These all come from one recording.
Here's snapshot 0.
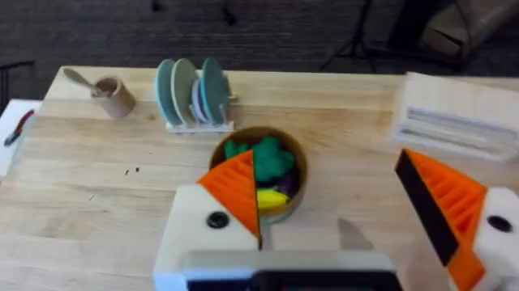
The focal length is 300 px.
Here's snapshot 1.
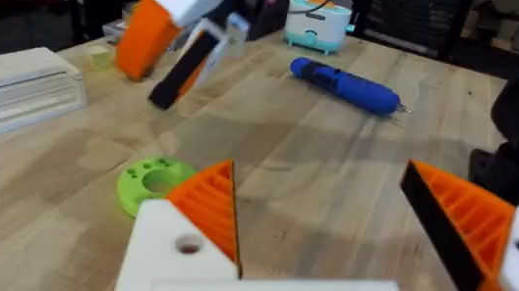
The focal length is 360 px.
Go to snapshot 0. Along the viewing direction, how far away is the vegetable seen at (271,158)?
41.0cm.
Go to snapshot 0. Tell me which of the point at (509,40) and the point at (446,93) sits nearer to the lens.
The point at (446,93).
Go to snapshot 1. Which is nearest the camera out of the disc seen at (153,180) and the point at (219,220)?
The point at (219,220).
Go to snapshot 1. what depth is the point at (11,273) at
28.5cm.
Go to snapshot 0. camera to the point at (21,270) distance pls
46.6cm.
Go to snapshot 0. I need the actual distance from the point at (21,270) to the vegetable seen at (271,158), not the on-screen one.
43.5cm.
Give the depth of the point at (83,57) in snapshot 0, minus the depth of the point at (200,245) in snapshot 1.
182.9cm.
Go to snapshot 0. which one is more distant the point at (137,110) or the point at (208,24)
The point at (208,24).
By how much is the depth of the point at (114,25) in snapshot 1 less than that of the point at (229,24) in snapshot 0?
127.3cm.
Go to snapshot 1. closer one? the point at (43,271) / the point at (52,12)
The point at (43,271).
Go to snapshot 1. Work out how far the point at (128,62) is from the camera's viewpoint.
23.7cm.
